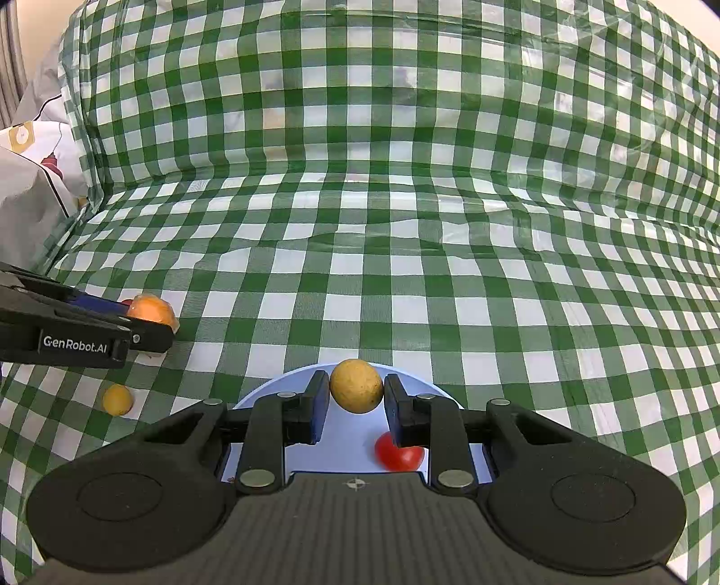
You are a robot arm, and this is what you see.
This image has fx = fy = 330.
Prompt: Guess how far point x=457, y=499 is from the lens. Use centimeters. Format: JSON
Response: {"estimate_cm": 5.0}

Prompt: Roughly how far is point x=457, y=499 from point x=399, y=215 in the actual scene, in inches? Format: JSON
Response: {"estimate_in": 14.4}

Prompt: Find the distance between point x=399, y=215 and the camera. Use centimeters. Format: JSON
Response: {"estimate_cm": 38.8}

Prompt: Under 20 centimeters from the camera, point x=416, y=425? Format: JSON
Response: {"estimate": true}

